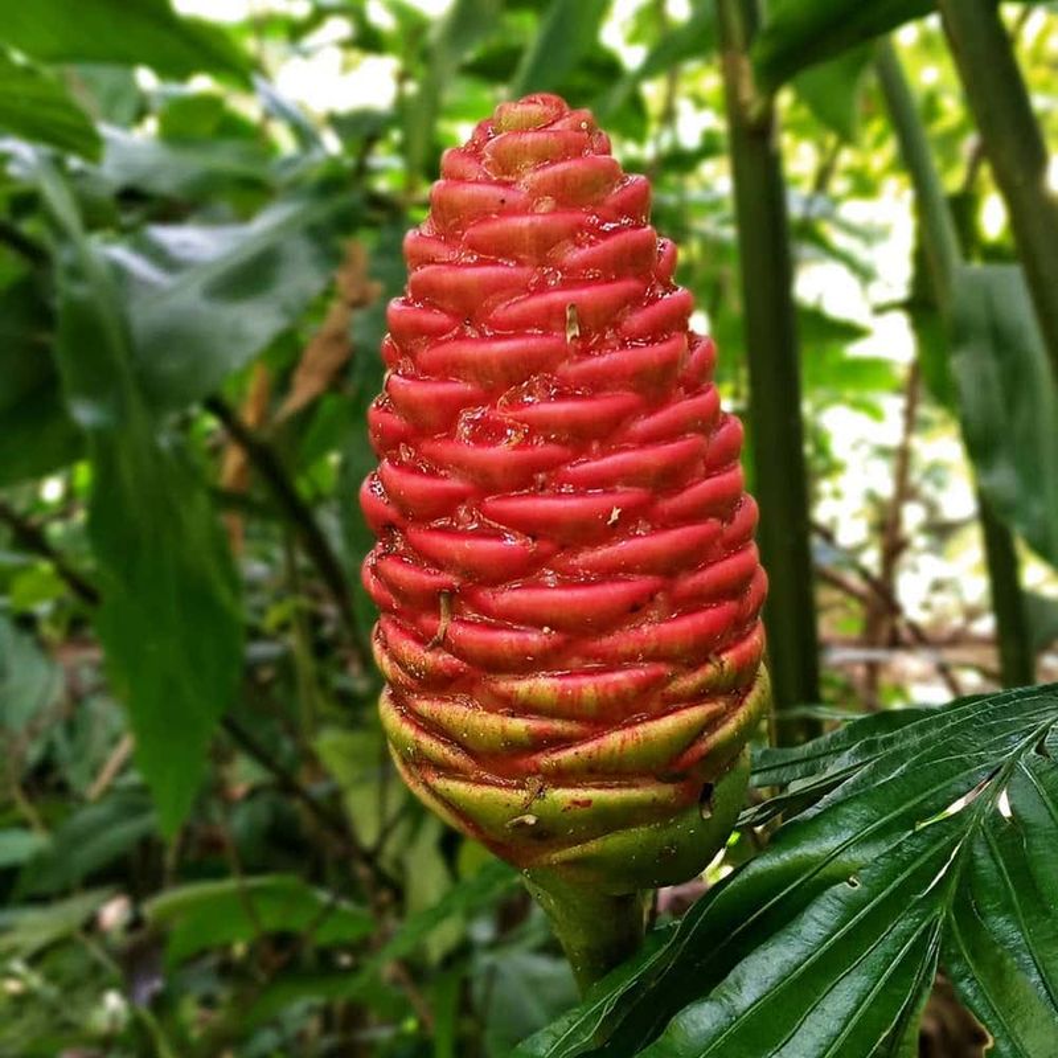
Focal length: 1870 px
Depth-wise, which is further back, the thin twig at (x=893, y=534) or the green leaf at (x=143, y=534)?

the thin twig

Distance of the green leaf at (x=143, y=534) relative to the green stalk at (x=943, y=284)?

about 24.5 cm

